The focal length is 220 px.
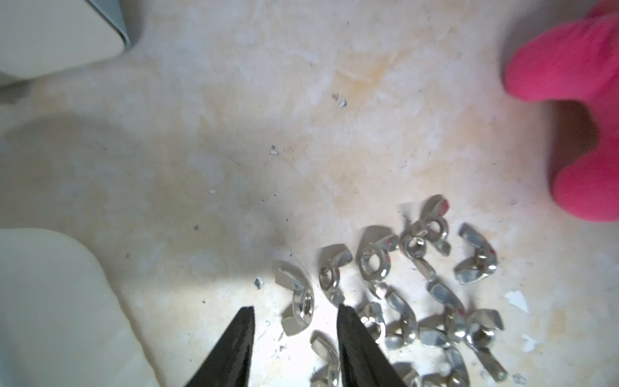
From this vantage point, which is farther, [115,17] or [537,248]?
[537,248]

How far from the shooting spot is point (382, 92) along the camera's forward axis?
143 mm

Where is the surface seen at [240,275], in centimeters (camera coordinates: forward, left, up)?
(13.7, 3.9, -4.8)

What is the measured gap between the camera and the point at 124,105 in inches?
5.31

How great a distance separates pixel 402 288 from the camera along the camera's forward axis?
0.467 feet

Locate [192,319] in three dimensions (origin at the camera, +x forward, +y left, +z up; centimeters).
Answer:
(13.5, 6.8, -7.3)

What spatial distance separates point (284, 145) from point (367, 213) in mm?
68

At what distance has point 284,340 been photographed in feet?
0.451

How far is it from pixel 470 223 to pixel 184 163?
19.1 centimetres

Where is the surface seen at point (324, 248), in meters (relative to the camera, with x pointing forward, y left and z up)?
(0.140, -0.015, -0.033)

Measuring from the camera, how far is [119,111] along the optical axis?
0.135 meters

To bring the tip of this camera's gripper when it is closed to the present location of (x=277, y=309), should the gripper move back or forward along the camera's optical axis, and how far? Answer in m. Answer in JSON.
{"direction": "forward", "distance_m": 0.043}

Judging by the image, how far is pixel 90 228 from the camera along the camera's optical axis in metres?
0.133

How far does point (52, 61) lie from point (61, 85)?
16 mm

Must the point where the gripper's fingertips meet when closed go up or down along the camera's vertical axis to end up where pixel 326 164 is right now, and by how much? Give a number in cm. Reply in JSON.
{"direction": "up", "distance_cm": 6.8}

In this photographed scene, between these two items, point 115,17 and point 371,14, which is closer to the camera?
point 115,17

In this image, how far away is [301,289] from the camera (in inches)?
5.40

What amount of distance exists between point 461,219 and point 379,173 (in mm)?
62

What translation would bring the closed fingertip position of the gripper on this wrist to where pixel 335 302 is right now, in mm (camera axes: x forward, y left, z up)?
(38, -21, -12)

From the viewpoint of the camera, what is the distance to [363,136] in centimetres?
14.2

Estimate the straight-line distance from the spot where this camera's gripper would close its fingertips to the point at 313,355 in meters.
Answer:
0.064

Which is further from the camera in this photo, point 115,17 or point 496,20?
point 496,20

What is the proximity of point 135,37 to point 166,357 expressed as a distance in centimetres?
18.8

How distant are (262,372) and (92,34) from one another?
8.08 inches

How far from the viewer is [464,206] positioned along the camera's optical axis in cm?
14.5
